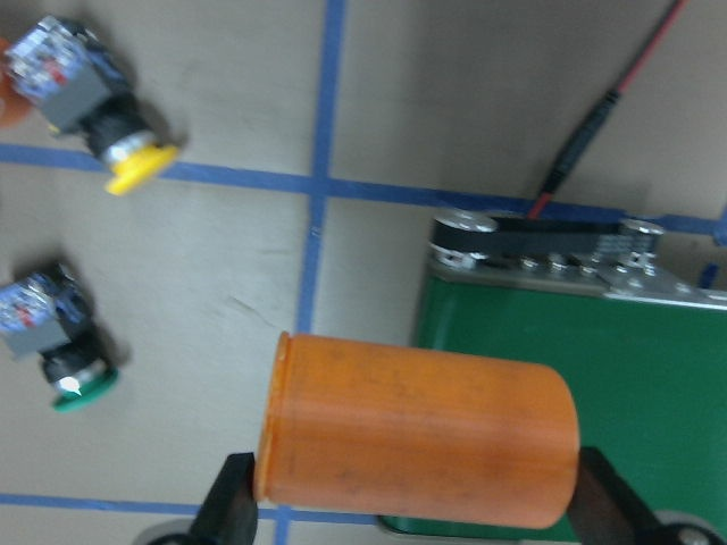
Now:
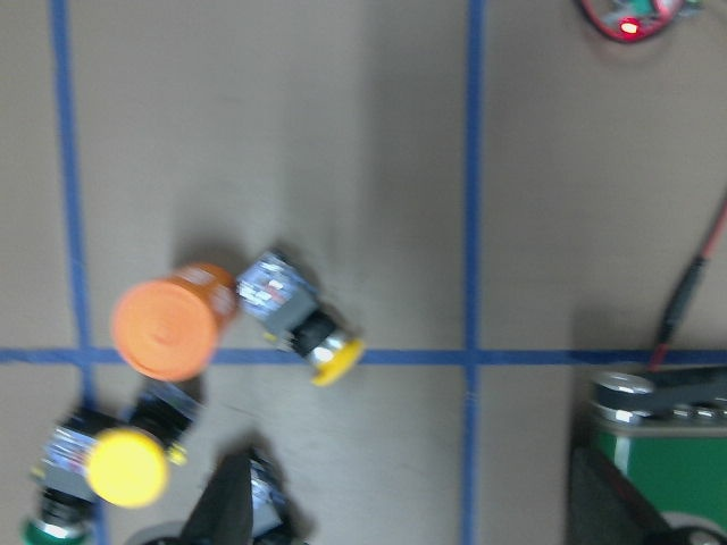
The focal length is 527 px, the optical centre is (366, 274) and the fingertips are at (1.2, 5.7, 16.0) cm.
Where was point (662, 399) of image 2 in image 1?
[504, 242]
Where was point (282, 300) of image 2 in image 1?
[65, 82]
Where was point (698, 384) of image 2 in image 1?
[557, 232]
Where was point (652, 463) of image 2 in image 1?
[476, 314]
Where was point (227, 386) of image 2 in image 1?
[20, 189]
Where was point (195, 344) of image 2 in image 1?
out of view
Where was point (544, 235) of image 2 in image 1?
[422, 39]
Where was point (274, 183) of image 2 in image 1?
out of view
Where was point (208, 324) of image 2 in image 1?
out of view
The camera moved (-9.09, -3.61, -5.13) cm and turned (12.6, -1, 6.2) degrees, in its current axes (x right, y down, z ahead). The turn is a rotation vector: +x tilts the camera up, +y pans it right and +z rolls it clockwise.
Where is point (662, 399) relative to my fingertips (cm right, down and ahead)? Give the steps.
In image 1: (504, 242)
Lens distortion: small
Corrected for the turn = (504, 242) rotated by (-12.6, 1, -6.2) degrees = (517, 343)
Parallax in x = 517 - 662 = -145 px
Pixels from centre = 517 - 366 = 151 px
Depth = (focal length * move right - pixels from centre * move ahead) / parallax = (527 * (-9.09) - 151 * (-5.13)) / (-145) = (-4790.43 - (-774.63)) / (-145) = -4015.8 / (-145) = 27.7 cm
Right of the camera = (x - centre x) * depth / focal length = (662 - 366) * 27.7 / 527 = 15.6 cm
Down from the camera = (y - centre y) * depth / focal length = (399 - 274) * 27.7 / 527 = 6.6 cm
Offset = (right, down, depth) - fingertips = (15.6, 6.6, 27.7) - (1.2, 5.7, 16.0) = (14.4, 0.9, 11.7) cm
Between the fingers? no
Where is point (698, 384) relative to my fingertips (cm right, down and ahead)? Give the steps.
In image 1: (557, 232)
Lens distortion: small
Corrected for the turn = (557, 232) rotated by (-12.6, 1, -6.2) degrees = (569, 327)
Parallax in x = 569 - 698 = -129 px
Pixels from centre = 569 - 366 = 203 px
Depth = (focal length * move right - pixels from centre * move ahead) / parallax = (527 * (-9.09) - 203 * (-5.13)) / (-129) = (-4790.43 - (-1041.39)) / (-129) = -3749.04 / (-129) = 29.1 cm
Right of the camera = (x - centre x) * depth / focal length = (698 - 366) * 29.1 / 527 = 18.3 cm
Down from the camera = (y - centre y) * depth / focal length = (384 - 274) * 29.1 / 527 = 6.1 cm
Offset = (right, down, depth) - fingertips = (18.3, 6.1, 29.1) - (1.2, 5.7, 16.0) = (17.1, 0.4, 13.1) cm
Between the fingers? no
